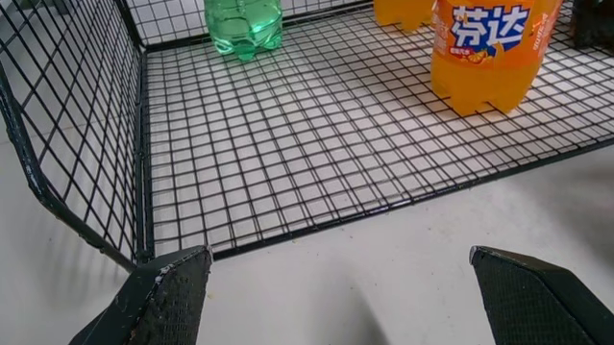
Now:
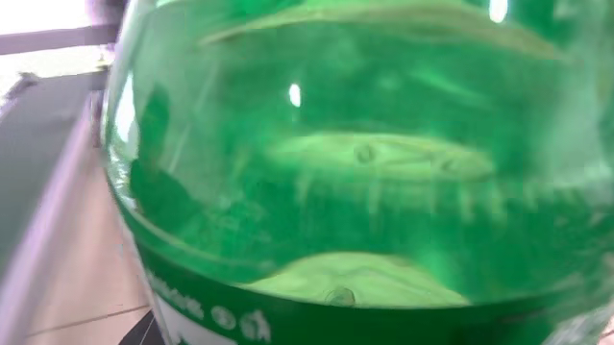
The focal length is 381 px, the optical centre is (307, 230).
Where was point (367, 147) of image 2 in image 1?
out of view
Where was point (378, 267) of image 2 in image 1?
out of view
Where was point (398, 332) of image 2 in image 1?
out of view
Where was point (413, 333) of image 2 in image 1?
out of view
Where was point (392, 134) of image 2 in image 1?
out of view
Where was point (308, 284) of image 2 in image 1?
out of view
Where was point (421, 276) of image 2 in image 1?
out of view
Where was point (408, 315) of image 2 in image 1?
out of view
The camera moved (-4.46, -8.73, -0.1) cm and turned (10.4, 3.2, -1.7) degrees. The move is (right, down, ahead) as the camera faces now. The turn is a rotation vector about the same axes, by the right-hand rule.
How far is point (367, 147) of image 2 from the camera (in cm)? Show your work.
Same point in image 1: out of view, so can't triangulate
Estimated depth: about 5.2 cm
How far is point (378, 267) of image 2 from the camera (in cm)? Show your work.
Same point in image 1: out of view, so can't triangulate
Estimated depth: about 4.7 cm
